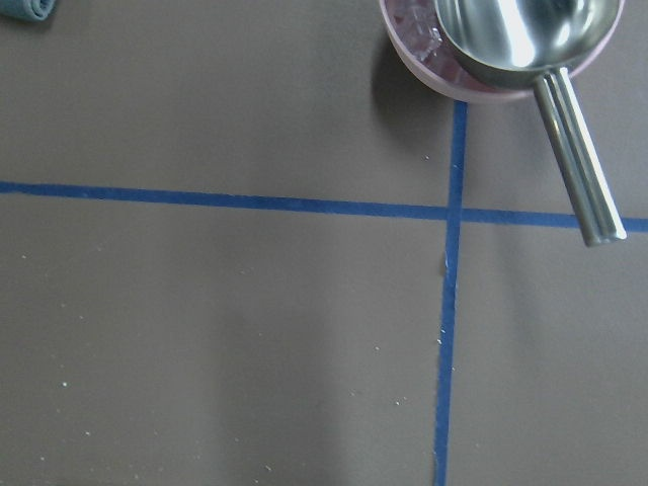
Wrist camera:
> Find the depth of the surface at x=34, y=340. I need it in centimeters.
approx. 37.3 cm
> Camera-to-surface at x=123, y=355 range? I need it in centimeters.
approx. 36.7 cm
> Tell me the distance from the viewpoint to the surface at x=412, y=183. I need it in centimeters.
approx. 35.3 cm
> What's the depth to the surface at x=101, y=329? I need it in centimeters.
approx. 36.9 cm
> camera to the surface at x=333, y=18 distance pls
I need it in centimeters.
approx. 35.9 cm
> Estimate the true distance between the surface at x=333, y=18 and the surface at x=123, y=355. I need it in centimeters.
approx. 30.9 cm
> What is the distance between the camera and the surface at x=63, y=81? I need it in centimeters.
approx. 37.5 cm
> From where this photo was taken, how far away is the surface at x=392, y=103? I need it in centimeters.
approx. 35.5 cm
